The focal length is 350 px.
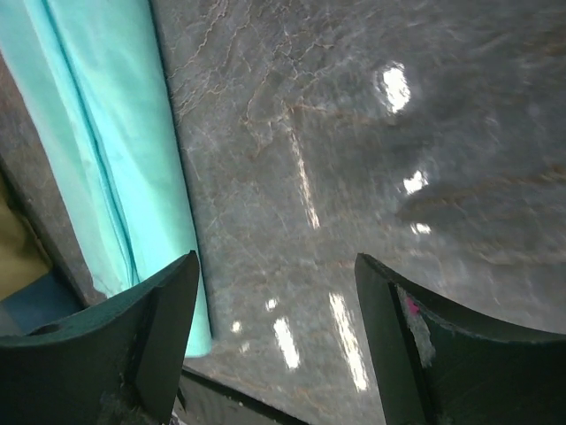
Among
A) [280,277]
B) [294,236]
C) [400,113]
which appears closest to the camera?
[400,113]

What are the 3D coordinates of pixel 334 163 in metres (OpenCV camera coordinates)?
(0.026, -0.024, 0.167)

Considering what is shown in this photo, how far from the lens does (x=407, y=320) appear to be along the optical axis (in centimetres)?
8.9

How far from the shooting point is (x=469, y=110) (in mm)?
124

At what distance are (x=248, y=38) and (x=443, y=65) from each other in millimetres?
91

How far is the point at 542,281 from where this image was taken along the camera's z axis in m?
0.13

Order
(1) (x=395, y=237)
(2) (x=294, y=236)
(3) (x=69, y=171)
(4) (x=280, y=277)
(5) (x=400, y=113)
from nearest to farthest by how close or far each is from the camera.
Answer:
(5) (x=400, y=113) < (1) (x=395, y=237) < (2) (x=294, y=236) < (4) (x=280, y=277) < (3) (x=69, y=171)

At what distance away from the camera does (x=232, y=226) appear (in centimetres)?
23.6

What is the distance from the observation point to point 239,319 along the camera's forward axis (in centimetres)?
28.7

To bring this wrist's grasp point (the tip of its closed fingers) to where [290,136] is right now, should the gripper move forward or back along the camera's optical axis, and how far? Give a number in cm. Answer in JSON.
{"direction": "forward", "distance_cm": 2.6}

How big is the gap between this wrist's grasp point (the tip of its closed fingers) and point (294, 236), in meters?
0.06

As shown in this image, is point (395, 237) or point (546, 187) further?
point (395, 237)

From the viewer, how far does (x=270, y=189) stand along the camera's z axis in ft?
0.66

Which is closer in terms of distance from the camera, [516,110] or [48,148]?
[516,110]

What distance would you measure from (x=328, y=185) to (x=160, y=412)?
120mm

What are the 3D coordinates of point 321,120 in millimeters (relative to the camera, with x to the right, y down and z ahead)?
(19, -43, 161)

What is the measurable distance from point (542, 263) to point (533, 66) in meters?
0.07

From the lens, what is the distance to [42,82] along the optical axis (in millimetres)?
287

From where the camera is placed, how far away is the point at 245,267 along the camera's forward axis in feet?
0.82

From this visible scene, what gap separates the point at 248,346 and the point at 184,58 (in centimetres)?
22.8

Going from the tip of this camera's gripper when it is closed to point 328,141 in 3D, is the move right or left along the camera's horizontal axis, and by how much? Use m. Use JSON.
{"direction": "right", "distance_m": 0.024}

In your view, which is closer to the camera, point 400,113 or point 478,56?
point 478,56

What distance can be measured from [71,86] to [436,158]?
0.825 ft

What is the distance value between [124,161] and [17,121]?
254 mm

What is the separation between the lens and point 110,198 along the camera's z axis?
0.29 m

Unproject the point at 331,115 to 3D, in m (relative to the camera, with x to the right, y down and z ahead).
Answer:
(0.023, -0.044, 0.157)

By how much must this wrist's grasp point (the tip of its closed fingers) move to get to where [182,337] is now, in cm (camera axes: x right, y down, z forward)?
(-3.3, 2.4, -2.6)
